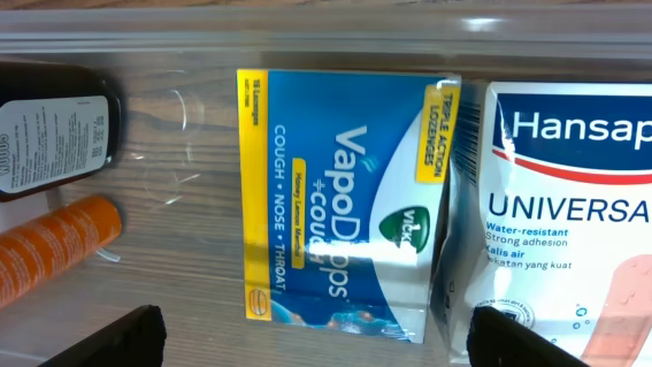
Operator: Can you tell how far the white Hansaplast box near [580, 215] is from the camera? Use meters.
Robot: 0.123 m
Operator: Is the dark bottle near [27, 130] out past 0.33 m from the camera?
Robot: No
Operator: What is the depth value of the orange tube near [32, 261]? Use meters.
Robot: 0.153 m
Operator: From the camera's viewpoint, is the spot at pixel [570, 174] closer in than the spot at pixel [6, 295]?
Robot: Yes
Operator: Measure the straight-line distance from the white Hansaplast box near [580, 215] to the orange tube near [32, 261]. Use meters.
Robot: 0.212 m
